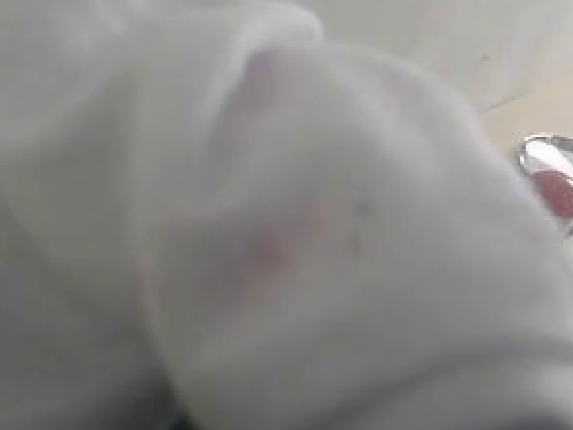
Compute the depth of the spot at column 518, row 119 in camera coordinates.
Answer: It's 1.59 m away.
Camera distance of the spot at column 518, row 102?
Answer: Looks like 1.64 m.
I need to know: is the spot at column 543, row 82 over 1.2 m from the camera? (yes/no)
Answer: Yes.
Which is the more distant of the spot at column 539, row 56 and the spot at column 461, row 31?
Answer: That's the spot at column 539, row 56.
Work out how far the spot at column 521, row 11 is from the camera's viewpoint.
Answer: Its depth is about 1.42 m.
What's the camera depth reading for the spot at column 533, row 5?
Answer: Around 1.44 m.
